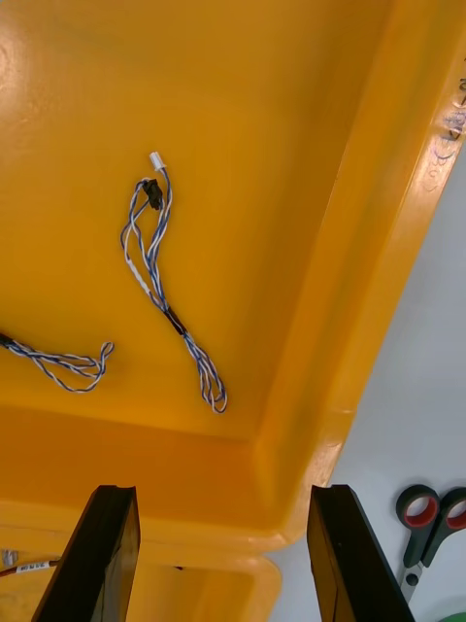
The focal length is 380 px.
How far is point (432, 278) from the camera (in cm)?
22.8
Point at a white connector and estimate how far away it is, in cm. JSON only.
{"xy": [155, 160], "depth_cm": 18.9}
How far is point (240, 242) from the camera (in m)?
0.21
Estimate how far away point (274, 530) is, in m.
0.20
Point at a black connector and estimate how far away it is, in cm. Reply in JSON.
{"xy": [155, 197], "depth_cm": 18.8}
